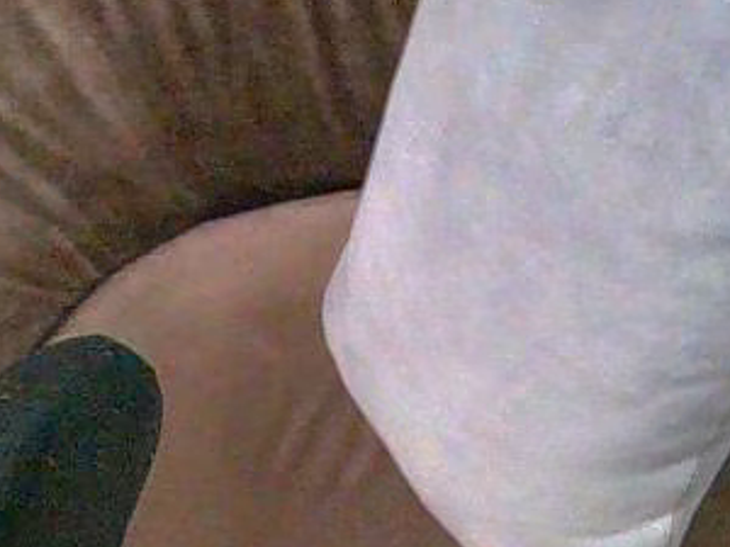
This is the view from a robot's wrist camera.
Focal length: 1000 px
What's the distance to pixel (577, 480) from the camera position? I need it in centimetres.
Around 41.9 cm
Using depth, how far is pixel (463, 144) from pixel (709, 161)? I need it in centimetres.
Around 11.7 cm
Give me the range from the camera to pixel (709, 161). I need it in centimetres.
Around 33.4 cm
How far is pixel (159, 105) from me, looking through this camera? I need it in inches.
Around 27.7 in
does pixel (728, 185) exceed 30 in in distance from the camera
No
